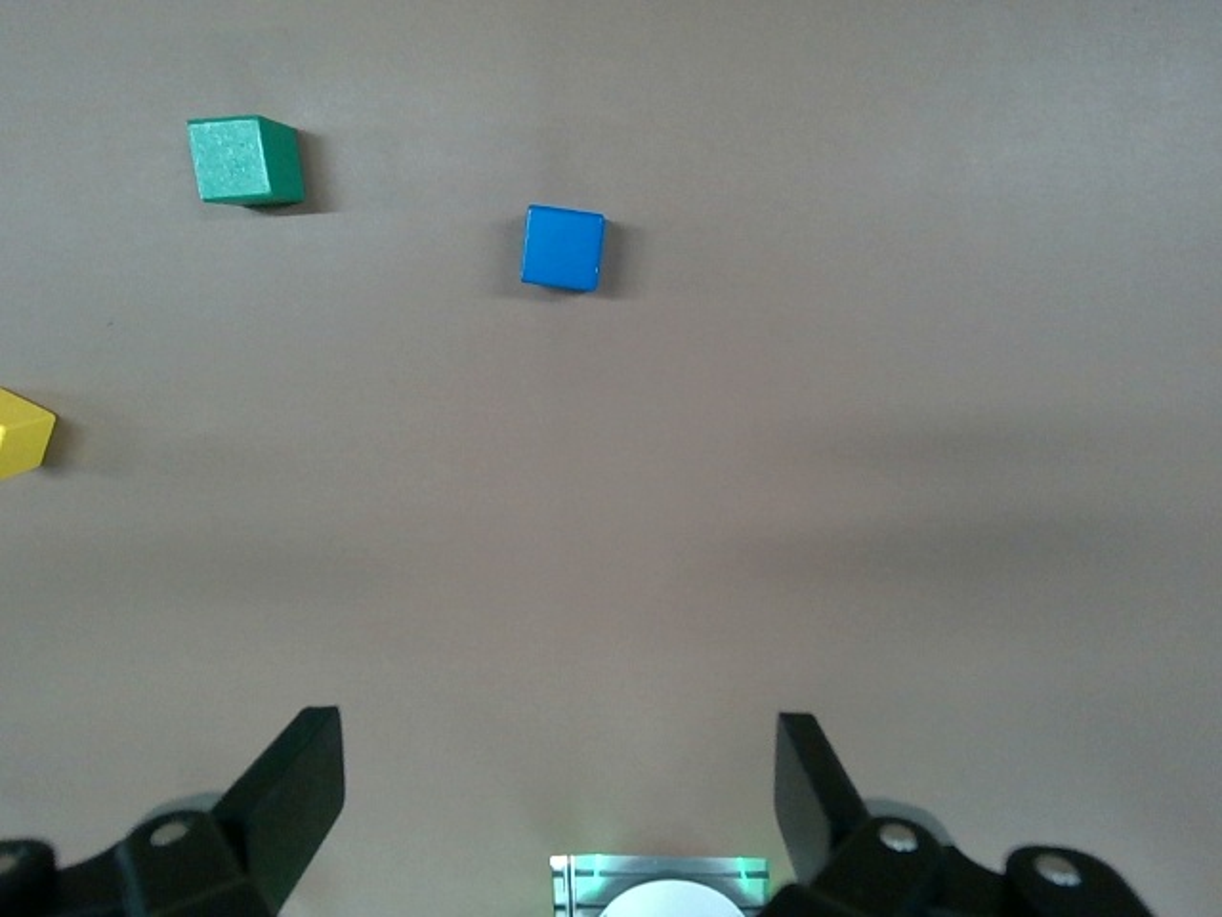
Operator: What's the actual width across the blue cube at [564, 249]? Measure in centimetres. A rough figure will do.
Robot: 5 cm
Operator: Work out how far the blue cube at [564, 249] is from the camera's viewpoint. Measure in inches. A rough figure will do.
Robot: 19 in
